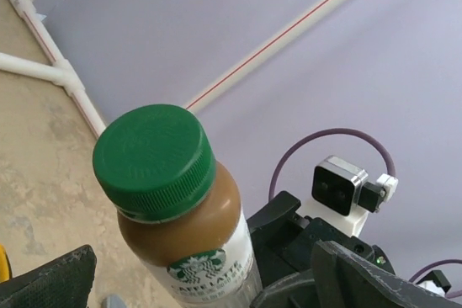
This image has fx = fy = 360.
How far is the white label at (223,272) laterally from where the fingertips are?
0.5 centimetres to the right
